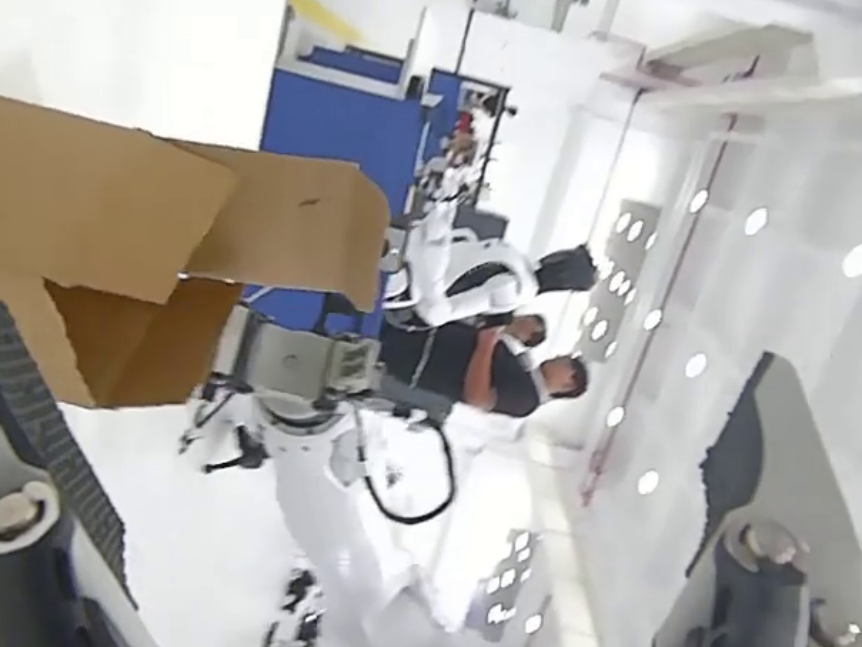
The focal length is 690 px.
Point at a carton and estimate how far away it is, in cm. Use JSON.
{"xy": [117, 247], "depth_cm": 22.5}
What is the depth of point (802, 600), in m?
0.080
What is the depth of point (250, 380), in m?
0.383
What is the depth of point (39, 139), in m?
0.248
